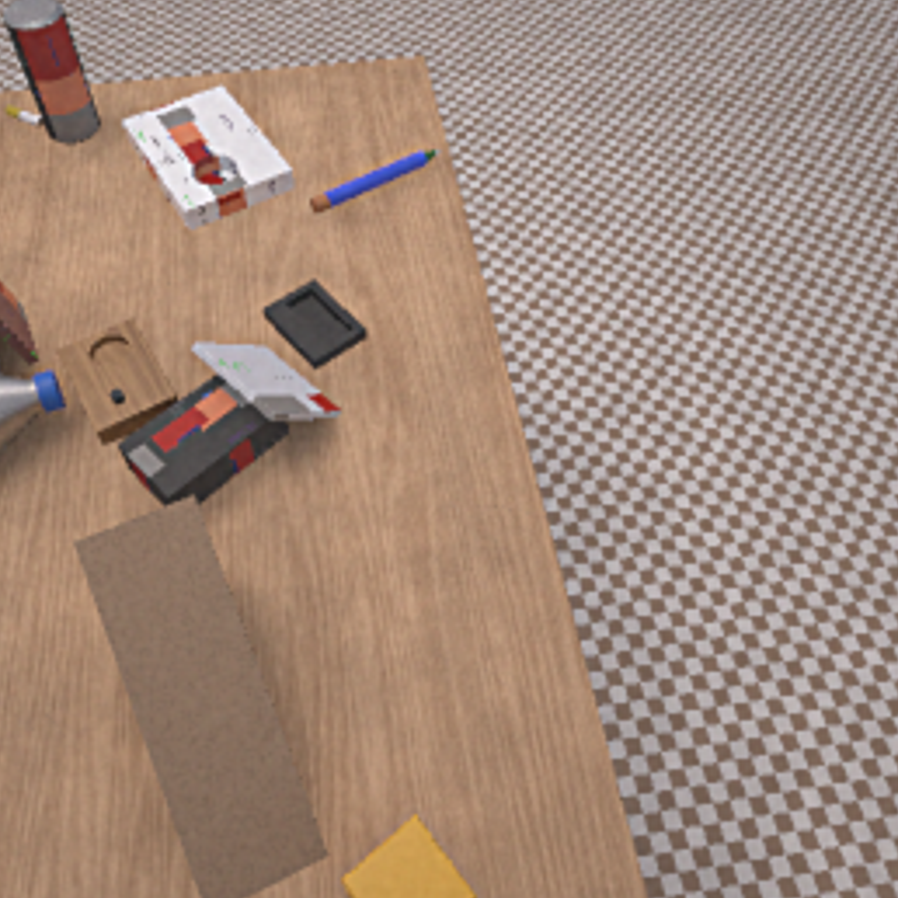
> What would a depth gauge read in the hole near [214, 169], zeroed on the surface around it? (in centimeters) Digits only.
1.9
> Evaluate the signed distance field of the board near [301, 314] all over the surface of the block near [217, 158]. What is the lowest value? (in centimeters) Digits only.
12.4
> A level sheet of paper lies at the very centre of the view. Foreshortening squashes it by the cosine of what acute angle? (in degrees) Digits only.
32
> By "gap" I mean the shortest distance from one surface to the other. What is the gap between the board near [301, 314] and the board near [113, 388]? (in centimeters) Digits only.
9.7
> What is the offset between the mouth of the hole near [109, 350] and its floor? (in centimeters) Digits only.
0.8
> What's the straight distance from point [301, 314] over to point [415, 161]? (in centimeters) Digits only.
21.0
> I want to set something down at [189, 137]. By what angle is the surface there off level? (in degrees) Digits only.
0
